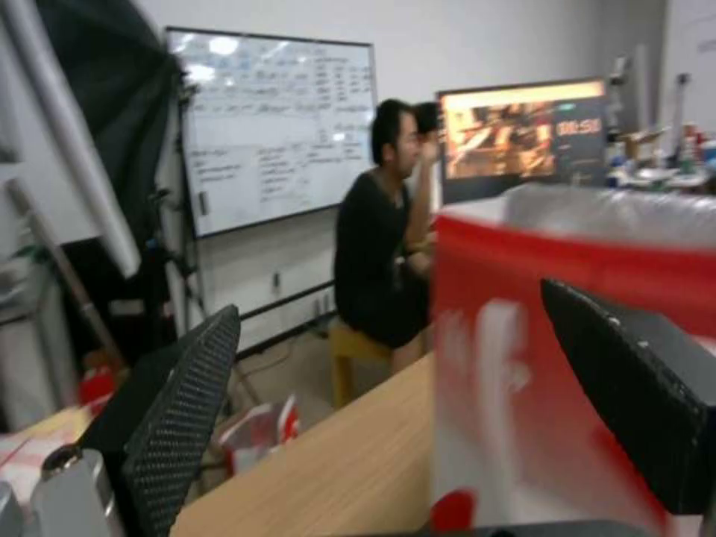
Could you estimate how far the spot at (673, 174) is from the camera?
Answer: Maybe 209.1 centimetres.
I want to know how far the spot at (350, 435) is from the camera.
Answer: That's 59.1 centimetres.
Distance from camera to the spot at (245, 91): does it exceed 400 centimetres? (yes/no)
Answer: no
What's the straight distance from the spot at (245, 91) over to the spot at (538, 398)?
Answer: They're about 238.8 centimetres apart.
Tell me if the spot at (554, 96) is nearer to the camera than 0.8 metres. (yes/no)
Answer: no
